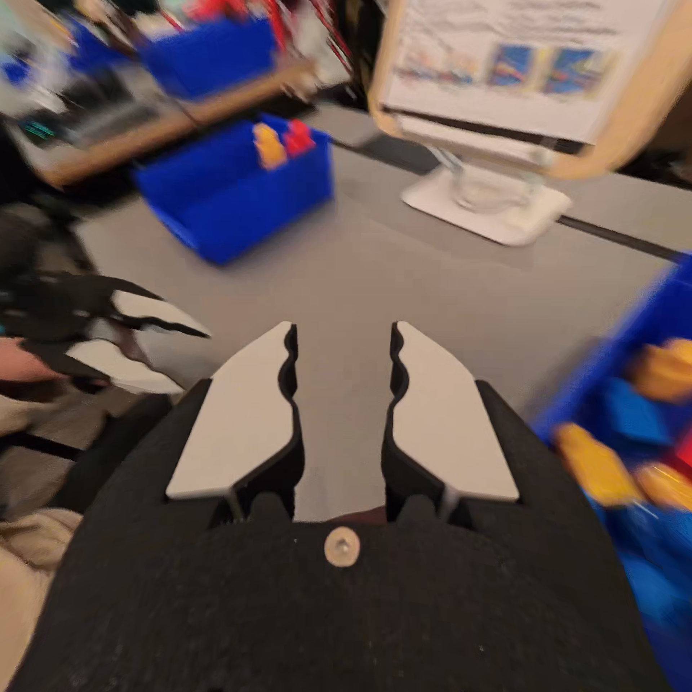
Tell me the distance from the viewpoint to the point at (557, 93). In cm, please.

~30.3 cm

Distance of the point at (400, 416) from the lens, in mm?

~79 mm

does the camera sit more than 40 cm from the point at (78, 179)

Yep

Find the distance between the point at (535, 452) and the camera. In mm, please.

~70 mm

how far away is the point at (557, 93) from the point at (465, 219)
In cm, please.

~18.1 cm

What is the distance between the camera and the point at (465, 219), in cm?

~47.2 cm

